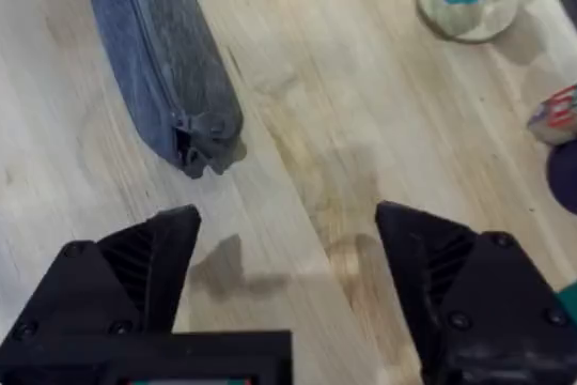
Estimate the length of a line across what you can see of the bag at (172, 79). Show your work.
Real size ≈ 8.1 cm
Edges: (124, 98), (222, 60)
Size in pixels = sqrt((222 - 124)^2 + (98 - 60)^2) = 105 px
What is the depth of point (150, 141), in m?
0.299
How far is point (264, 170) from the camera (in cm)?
33.5
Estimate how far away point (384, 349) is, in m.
0.320
